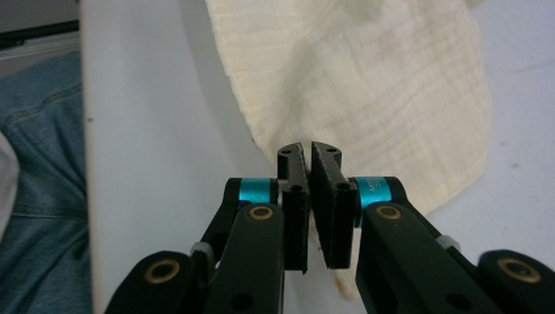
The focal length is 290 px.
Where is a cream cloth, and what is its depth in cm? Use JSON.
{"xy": [355, 72], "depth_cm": 16.6}
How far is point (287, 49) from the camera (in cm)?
18.3
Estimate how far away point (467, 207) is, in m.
0.15
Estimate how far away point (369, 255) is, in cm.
6.7
